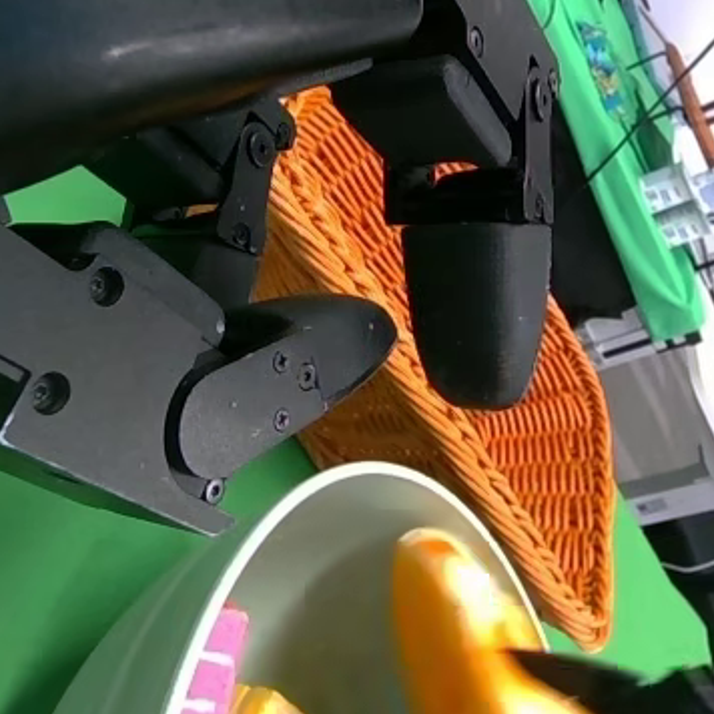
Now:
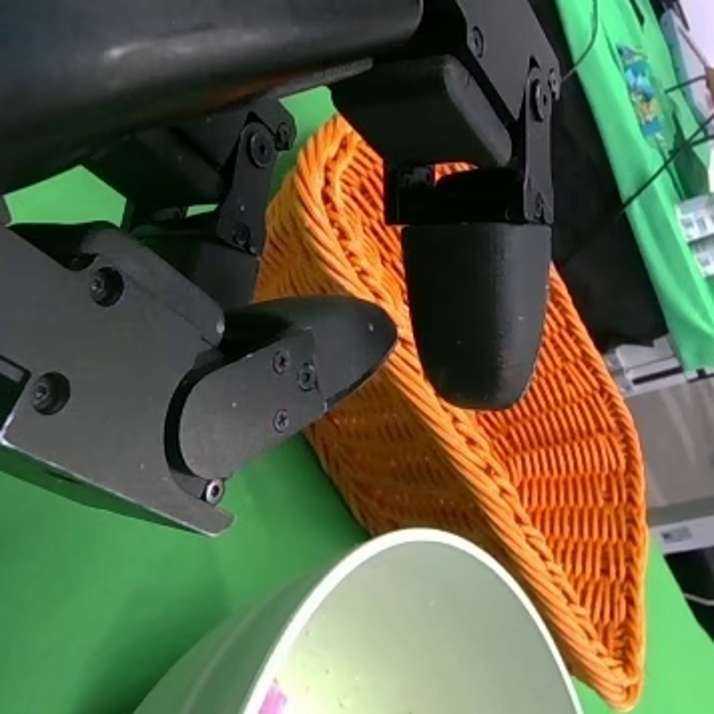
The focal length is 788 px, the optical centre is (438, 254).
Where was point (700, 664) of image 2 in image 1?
[673, 617]
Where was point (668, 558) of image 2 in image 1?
[645, 529]
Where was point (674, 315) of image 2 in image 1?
[641, 287]
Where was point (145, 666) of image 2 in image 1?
[108, 613]
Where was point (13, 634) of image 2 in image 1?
out of view
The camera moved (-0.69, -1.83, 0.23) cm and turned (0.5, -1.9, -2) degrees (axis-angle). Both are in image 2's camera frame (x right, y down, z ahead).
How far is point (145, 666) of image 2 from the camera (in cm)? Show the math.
Match in image 1: (108, 613)
Lens distortion: small
Corrected for the turn = (108, 613) rotated by (-0.5, 1.9, 2) degrees = (125, 605)
Parallax in y = 605 - 666 = -61 px
Pixels from centre = 605 - 254 = 351 px
Depth = (focal length * move down - pixels from centre * move ahead) / parallax = (788 * (-1.83) - 351 * 0.23) / (-61) = (-1442.04 - 80.73) / (-61) = -1522.77 / (-61) = 25.0 cm
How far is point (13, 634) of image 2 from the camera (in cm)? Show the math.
Match in image 1: out of view, so can't triangulate
Depth by eye ≈ 21.2 cm
